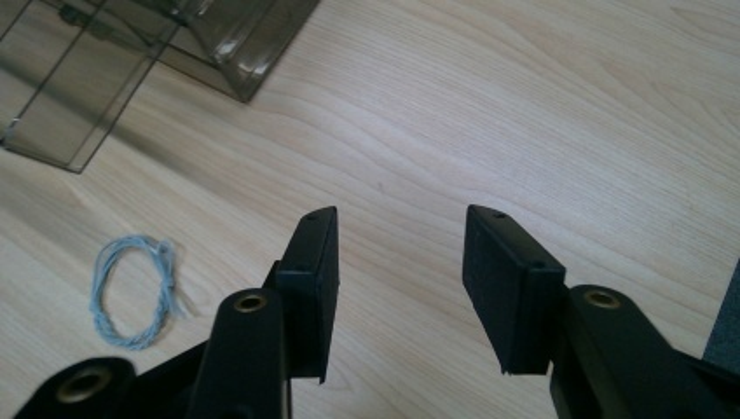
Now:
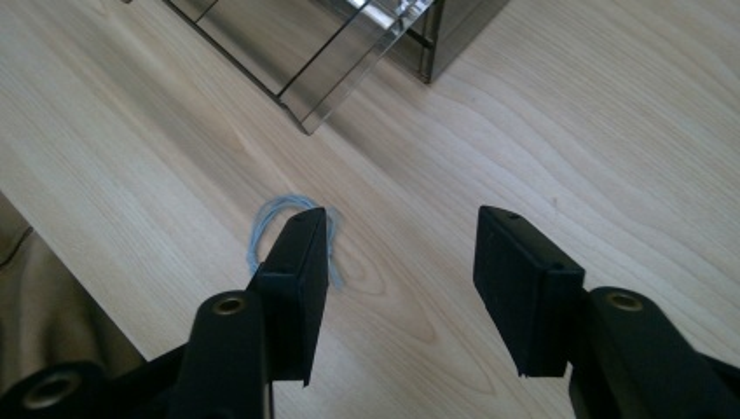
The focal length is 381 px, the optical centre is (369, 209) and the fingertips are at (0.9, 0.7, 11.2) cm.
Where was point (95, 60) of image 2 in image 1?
out of view
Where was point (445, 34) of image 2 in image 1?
[231, 51]
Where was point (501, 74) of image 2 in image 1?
[315, 79]
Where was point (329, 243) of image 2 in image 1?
[171, 275]
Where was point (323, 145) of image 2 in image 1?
[156, 182]
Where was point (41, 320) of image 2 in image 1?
out of view
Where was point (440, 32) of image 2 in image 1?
[223, 50]
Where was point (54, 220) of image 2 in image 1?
out of view
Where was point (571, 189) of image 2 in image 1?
[393, 171]
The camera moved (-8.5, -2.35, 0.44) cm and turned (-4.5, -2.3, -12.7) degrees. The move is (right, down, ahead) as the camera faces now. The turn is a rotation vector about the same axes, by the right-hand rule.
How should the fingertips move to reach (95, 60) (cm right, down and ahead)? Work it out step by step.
In image 1: out of view, so can't triangulate
Estimated depth ~ 25.0 cm
Right of the camera ~ -18.2 cm
Down from the camera ~ -9.9 cm
From the fingertips = (right, down, depth) - fingertips = (-18.2, -9.9, 25.0) - (0.9, 0.7, 11.2) = (-19.1, -10.6, 13.8) cm
If I closed now, would that point be between the fingertips? no
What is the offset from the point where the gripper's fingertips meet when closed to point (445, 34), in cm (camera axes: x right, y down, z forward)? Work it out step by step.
In image 1: (231, 51)
Lens distortion: small
Without the rotation = (231, 51) rotated by (4.5, 2.3, 12.7) degrees = (285, -9)
Shift in x = 285 - 445 = -160 px
Pixels from centre = 285 - 369 = -84 px
Depth = (focal length * move right - pixels from centre * move ahead) / shift = (381 * (-8.5) - (-84) * 0.44) / (-160) = (-3238.5 - (-36.96)) / (-160) = -3201.54 / (-160) = 20.0 cm
Right of the camera = (x - centre x) * depth / focal length = (445 - 369) * 20.0 / 381 = 4.0 cm
Down from the camera = (y - centre y) * depth / focal length = (34 - 209) * 20.0 / 381 = -9.2 cm
From the fingertips = (right, down, depth) - fingertips = (4.0, -9.2, 20.0) - (0.9, 0.7, 11.2) = (3.1, -9.9, 8.8) cm
If I closed now, would that point be between the fingertips? no
